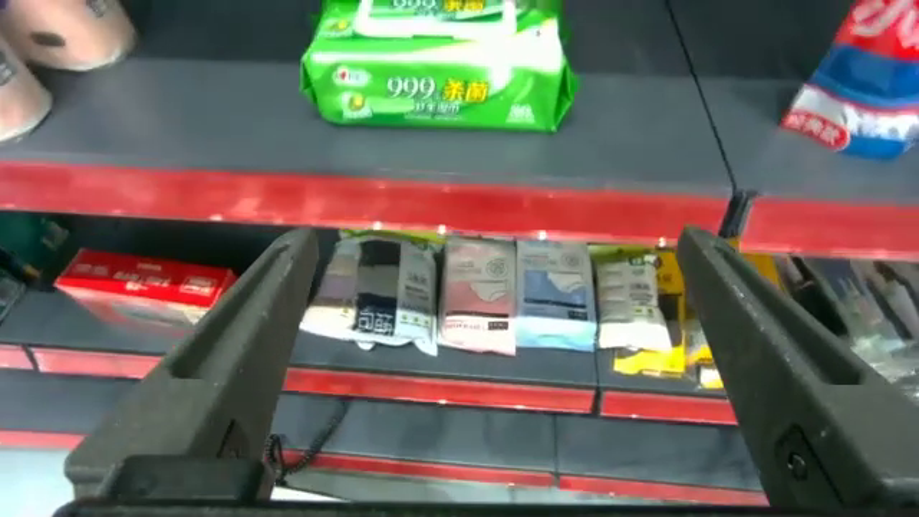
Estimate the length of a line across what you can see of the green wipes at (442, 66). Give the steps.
Real span ≈ 18.8 cm
Opposite edges: (302, 66), (569, 66)
Span in the image = 569 − 302 = 267 px
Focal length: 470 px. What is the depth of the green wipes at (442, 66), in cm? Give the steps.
Distance = focal length × real span ÷ span in the image = 470 × 18.8 ÷ 267 = 33.1 cm
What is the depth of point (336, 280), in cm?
75.2
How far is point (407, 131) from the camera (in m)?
0.372
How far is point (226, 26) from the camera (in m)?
0.479
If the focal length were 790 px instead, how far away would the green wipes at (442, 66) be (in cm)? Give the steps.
Distance = focal length × real span ÷ span in the image = 790 × 18.8 ÷ 267 = 55.6 cm
